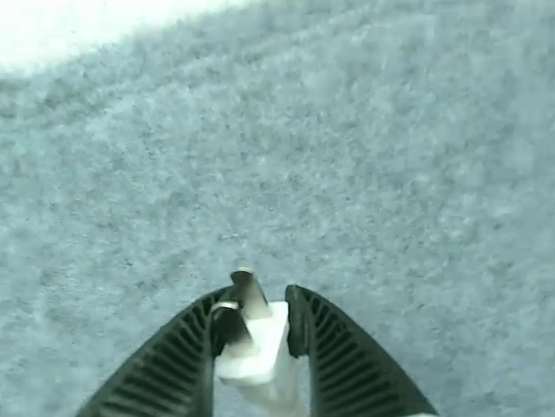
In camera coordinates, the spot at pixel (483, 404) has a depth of 20.2 cm.
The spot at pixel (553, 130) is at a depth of 16.5 cm.
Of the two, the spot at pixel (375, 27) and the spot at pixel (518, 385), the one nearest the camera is the spot at pixel (375, 27).
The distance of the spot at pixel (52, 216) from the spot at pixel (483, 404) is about 20.9 cm.
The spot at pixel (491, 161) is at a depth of 16.9 cm.
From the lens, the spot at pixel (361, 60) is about 16.1 cm away.
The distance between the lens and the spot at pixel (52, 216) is 18.1 cm.
